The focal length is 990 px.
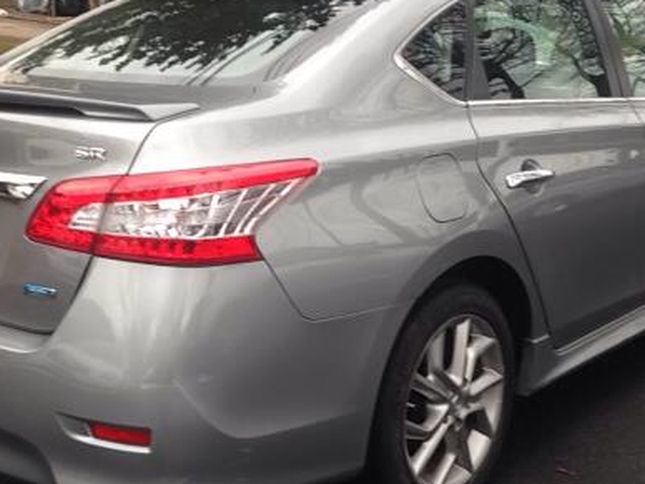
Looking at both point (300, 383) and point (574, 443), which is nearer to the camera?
point (300, 383)

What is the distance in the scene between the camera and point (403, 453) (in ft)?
9.29

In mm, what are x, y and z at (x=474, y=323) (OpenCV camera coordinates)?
(468, 250, 3056)

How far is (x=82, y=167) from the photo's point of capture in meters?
2.36

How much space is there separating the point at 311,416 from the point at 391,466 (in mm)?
415

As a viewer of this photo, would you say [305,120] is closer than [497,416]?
Yes

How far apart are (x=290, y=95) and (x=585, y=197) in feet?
4.24

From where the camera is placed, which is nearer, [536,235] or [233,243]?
[233,243]

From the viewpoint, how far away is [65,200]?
2.36 m

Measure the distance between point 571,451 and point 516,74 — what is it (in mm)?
1368

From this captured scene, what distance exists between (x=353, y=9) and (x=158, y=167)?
1.03m

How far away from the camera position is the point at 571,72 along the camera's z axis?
3628 mm

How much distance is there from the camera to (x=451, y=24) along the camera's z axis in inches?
125

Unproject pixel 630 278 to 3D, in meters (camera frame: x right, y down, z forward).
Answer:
(1.18, 0.14, 3.78)

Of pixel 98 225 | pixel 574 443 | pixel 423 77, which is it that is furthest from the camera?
pixel 574 443

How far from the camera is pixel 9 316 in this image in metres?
2.48

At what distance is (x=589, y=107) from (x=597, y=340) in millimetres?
860

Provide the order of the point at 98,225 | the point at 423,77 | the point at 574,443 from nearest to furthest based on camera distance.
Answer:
1. the point at 98,225
2. the point at 423,77
3. the point at 574,443

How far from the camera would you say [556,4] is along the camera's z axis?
12.0 ft

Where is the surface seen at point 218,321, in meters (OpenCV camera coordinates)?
(-0.24, 0.18, 2.30)

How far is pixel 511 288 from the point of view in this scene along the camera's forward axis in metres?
3.22

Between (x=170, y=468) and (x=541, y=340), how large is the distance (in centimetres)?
152

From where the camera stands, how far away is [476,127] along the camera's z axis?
119 inches
